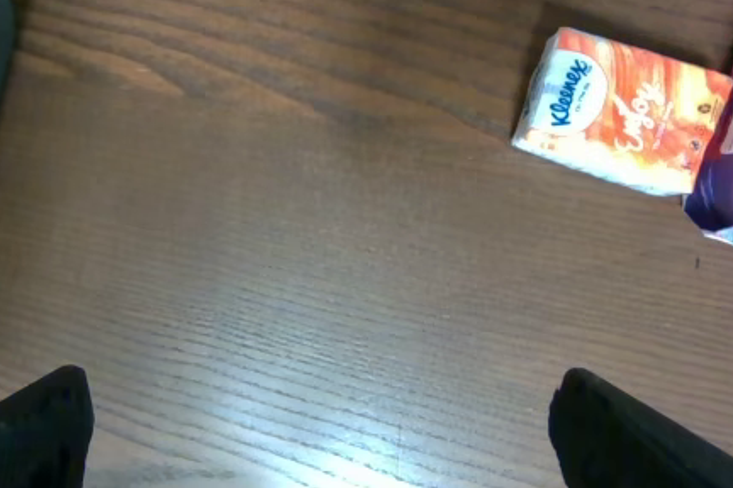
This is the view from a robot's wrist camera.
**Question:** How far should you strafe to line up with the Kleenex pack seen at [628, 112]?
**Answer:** right by 13.0 cm

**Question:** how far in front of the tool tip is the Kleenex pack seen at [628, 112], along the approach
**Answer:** 15.2 cm

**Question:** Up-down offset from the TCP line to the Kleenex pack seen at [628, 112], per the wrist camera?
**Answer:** up by 0.6 cm

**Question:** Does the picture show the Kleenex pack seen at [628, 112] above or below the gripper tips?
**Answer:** above

